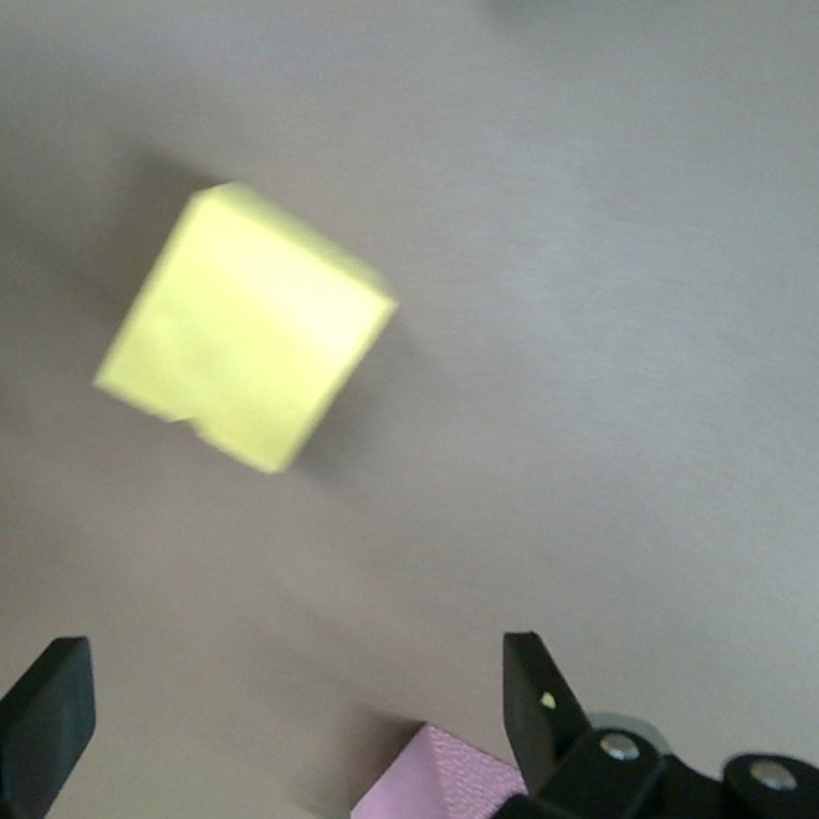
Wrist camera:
If a divider is placed between the purple block located at (x=442, y=778) and the yellow block located at (x=251, y=322), on which side of it in the image does the yellow block located at (x=251, y=322) end up, left or right? left
If the purple block located at (x=442, y=778) were spun around to face directly toward the yellow block located at (x=251, y=322), which side of the picture would it be facing, right or left? left
